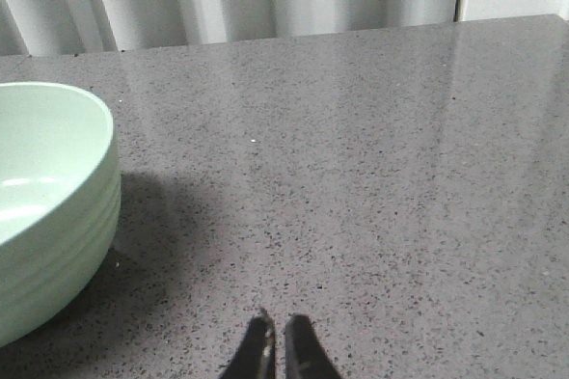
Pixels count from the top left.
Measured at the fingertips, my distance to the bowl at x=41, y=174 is 29 cm.
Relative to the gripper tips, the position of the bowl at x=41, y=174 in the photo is higher.
